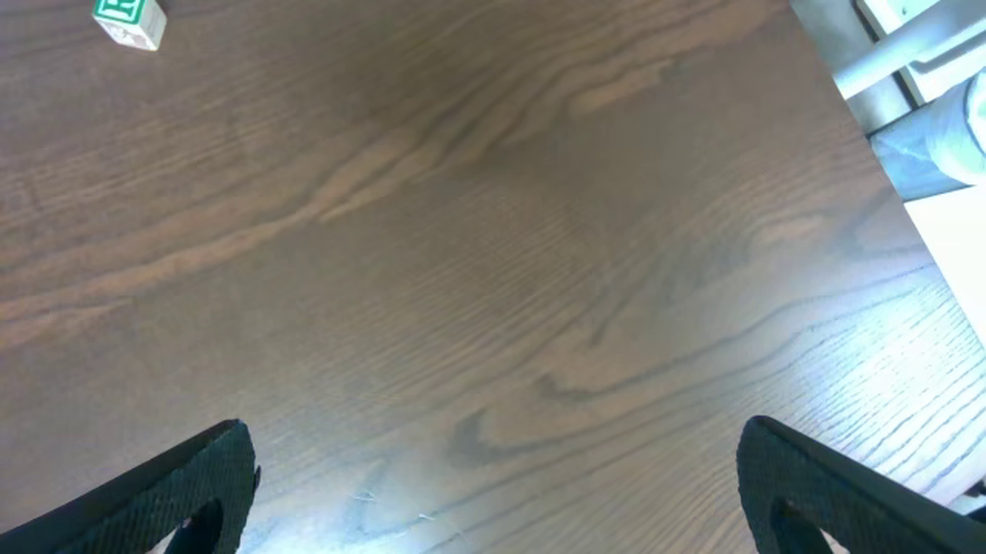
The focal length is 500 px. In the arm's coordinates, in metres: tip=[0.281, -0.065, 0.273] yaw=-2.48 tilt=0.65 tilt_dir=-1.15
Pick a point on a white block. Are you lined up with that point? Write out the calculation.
White block: pixel (131, 23)
Going straight down, the gripper lands at: (421, 398)
Gap right in the picture ≈ -0.211 m
Gap up in the picture ≈ 0.256 m
Picture right, in the arm's axes = (cos(yaw), sin(yaw)) = (cos(-2.48), sin(-2.48)) = (-0.789, -0.614)
Picture up, in the arm's axes = (-sin(yaw), cos(yaw)) = (0.614, -0.789)
Move = gap right × picture right + gap up × picture up = -0.211 × (-0.789, -0.614) + 0.256 × (0.614, -0.789) = (0.324, -0.072) m
New position = tip + move = (0.281, -0.065) + (0.324, -0.072) = (0.605, -0.137) m
Length of the move = √(0.324² + (-0.072)²) = 0.332 m
Lined up (within 0.02 m)? 0.332 ≥ 0.02, so no
